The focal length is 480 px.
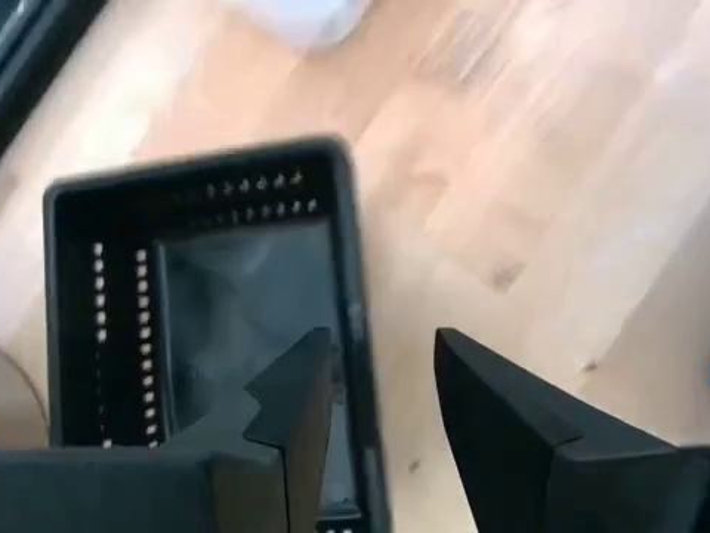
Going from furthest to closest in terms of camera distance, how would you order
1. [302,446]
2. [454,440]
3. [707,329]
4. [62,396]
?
[707,329]
[62,396]
[454,440]
[302,446]

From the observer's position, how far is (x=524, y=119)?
0.215 metres

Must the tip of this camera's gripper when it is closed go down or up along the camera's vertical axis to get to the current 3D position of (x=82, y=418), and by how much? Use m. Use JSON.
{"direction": "down", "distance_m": 0.036}

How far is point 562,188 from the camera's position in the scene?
20.9 cm

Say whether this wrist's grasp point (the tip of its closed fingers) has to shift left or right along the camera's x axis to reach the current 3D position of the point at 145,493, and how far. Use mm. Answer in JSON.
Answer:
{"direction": "left", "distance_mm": 22}

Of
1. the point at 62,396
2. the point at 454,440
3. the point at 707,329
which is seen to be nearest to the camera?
the point at 454,440

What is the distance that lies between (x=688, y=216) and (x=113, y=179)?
0.229 m

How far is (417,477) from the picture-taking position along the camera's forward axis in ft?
0.666

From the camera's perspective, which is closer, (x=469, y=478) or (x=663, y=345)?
(x=469, y=478)

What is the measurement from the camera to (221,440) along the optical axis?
2.32 inches

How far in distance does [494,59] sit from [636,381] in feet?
0.497

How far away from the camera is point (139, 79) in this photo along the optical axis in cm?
24.3

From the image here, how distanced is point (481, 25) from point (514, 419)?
20.6 cm

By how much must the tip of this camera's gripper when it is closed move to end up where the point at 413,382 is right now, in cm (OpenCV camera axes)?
(1.8, 3.0, 9.8)

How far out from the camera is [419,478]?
0.203m

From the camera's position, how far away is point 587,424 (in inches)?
2.52

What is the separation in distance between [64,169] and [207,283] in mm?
103

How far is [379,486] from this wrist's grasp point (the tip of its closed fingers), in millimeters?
60

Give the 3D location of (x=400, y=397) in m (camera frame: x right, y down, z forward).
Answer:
(0.019, 0.057, 0.208)

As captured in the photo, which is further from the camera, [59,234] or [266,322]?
[266,322]

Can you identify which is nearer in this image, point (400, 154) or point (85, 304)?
point (85, 304)

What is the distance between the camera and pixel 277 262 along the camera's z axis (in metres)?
0.218

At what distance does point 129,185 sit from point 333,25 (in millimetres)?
119

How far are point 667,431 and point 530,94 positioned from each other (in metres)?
0.152

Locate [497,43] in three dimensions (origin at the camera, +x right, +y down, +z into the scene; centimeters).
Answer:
(6.5, -10.2, 22.1)

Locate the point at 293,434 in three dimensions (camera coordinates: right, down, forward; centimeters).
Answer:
(-0.8, 2.3, 6.4)

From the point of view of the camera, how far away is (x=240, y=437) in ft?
0.196
